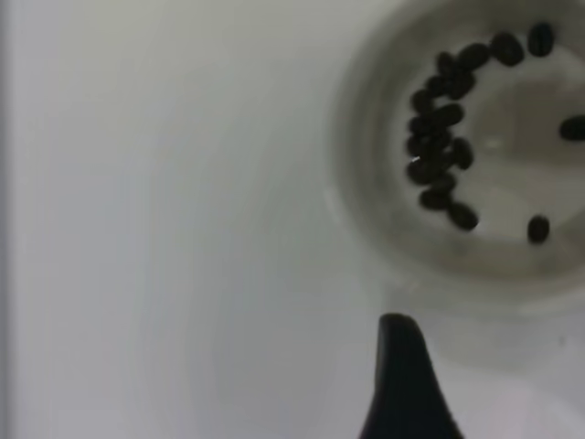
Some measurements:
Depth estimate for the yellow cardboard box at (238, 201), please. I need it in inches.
There isn't a yellow cardboard box in this view.

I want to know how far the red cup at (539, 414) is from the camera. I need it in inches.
I don't see any red cup in this image.

Would the cup at (384, 230) be more than 20 inches from the camera in this shot?
No.

